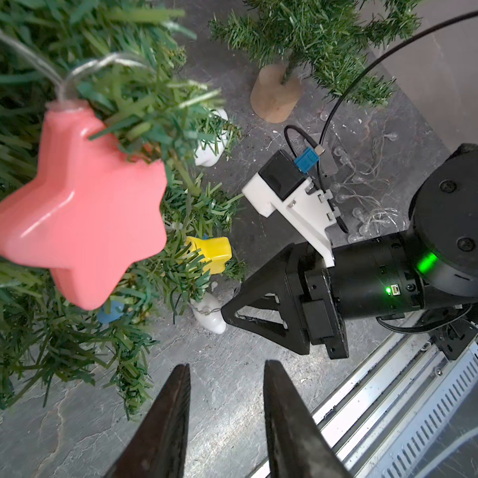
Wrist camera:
In the approach direction, what's the distance between the fingertips and the pink star at [81, 216]? A rough figure will do. Write numbers in words.
Answer: one centimetre
is the pink star at [81, 216] more right than the gripper fingers
Answer: no
